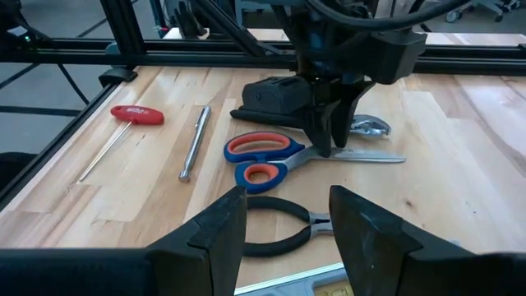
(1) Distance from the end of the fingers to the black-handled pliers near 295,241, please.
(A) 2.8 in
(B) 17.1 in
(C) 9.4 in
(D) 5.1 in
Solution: (D) 5.1 in
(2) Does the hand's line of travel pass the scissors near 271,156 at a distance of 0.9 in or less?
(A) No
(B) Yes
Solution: (A) No
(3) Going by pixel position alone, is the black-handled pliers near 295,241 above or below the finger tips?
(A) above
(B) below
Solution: (B) below
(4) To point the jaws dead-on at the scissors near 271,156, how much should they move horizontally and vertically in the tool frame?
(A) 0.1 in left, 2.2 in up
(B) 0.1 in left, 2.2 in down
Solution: (B) 0.1 in left, 2.2 in down
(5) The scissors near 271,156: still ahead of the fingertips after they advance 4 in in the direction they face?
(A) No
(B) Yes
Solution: (B) Yes
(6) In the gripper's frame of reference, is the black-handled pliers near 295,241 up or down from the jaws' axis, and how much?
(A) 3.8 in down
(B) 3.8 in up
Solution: (A) 3.8 in down
